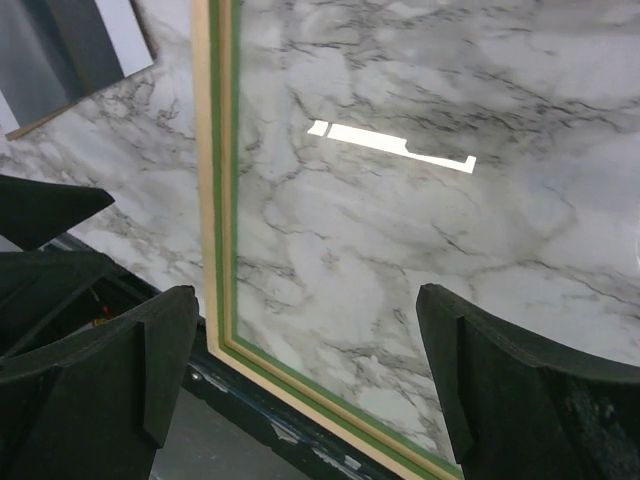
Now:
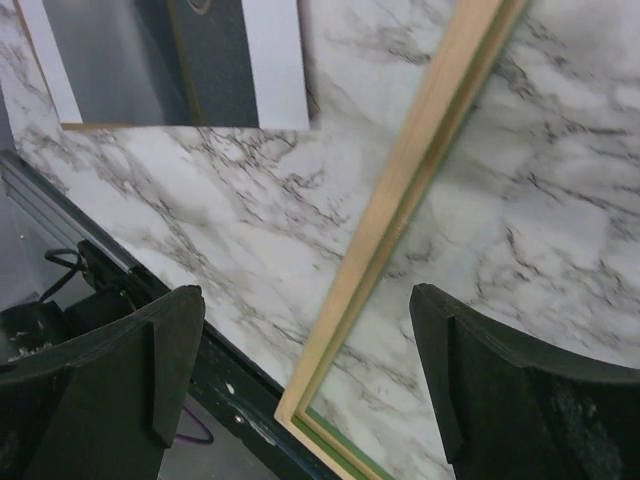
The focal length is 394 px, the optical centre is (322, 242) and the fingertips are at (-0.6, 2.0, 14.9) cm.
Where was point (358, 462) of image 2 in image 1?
[287, 377]
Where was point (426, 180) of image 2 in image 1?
[229, 78]
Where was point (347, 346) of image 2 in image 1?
[239, 256]
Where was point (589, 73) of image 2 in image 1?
out of view
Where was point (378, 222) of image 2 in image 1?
[204, 126]
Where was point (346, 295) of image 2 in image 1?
[209, 200]
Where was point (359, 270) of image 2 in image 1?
[209, 173]
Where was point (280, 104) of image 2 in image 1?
[131, 52]
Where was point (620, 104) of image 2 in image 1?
out of view
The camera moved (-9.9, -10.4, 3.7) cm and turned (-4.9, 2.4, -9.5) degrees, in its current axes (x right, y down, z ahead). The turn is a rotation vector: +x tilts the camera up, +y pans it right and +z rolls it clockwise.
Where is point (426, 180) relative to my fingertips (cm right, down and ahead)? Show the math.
Same point in image 1: (229, 78)
Lens distortion: small
With the camera's turn undone = (229, 78) rotated by (4.9, -2.4, 9.5) degrees = (240, 20)
Parallax in x = 240 - 426 = -186 px
Pixels from centre = 240 - 322 = -82 px
Depth = (focal length * move right - pixels from centre * move ahead) / parallax = (394 * (-9.9) - (-82) * 3.7) / (-186) = (-3900.6 - (-303.4)) / (-186) = -3597.2 / (-186) = 19.3 cm
Right of the camera = (x - centre x) * depth / focal length = (426 - 322) * 19.3 / 394 = 5.1 cm
Down from the camera = (y - centre y) * depth / focal length = (180 - 242) * 19.3 / 394 = -3.0 cm
From the fingertips = (right, down, depth) - fingertips = (5.1, -3.0, 19.3) - (-0.6, 2.0, 14.9) = (5.7, -5.0, 4.4) cm
Between the fingers? no
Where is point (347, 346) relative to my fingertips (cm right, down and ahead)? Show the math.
Same point in image 1: (239, 256)
Lens distortion: small
With the camera's turn undone = (239, 256) rotated by (4.9, -2.4, 9.5) degrees = (223, 207)
Parallax in y = 207 - 346 = -139 px
Pixels from centre = 207 - 242 = -35 px
Depth = (focal length * move down - pixels from centre * move ahead) / parallax = (394 * (-10.4) - (-35) * 3.7) / (-139) = (-4097.6 - (-129.5)) / (-139) = -3968.1 / (-139) = 28.5 cm
Right of the camera = (x - centre x) * depth / focal length = (347 - 322) * 28.5 / 394 = 1.8 cm
Down from the camera = (y - centre y) * depth / focal length = (346 - 242) * 28.5 / 394 = 7.5 cm
From the fingertips = (right, down, depth) - fingertips = (1.8, 7.5, 28.5) - (-0.6, 2.0, 14.9) = (2.4, 5.5, 13.6) cm
Between the fingers? no
